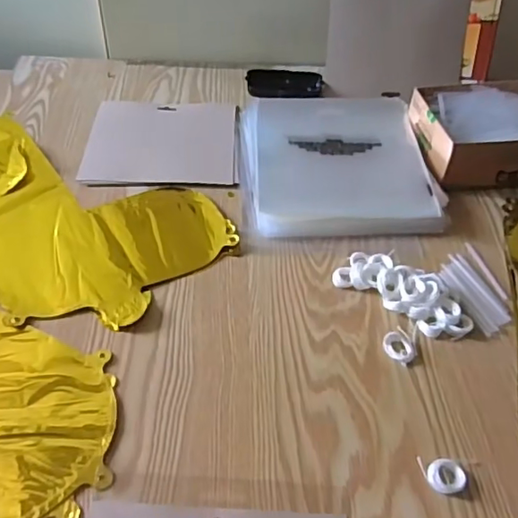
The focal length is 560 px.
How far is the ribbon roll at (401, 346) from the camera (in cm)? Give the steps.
Endpoints: (385, 334), (413, 361)
Actual span: about 3.6 cm
Span in the image = sqrt((413 - 385)^2 + (361 - 334)^2) = 39 px
Distance = focal length * actual span / span in the image = 560 * 3.6 / 39 = 51.7 cm
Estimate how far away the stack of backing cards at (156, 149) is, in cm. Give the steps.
Endpoints: (86, 144), (235, 143)
Actual span: about 19.5 cm
Span in the image = sqrt((235 - 86)^2 + (144 - 143)^2) = 149 px
Distance = focal length * actual span / span in the image = 560 * 19.5 / 149 = 73.3 cm
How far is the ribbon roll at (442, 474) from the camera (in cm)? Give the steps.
Endpoints: (421, 472), (466, 472)
Actual span: about 3.5 cm
Span in the image = 466 - 421 = 45 px
Distance = focal length * actual span / span in the image = 560 * 3.5 / 45 = 43.6 cm
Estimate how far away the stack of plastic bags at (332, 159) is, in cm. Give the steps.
Endpoints: (247, 193), (446, 195)
Actual span: about 24.9 cm
Span in the image = sqrt((446 - 247)^2 + (195 - 193)^2) = 199 px
Distance = focal length * actual span / span in the image = 560 * 24.9 / 199 = 70.1 cm
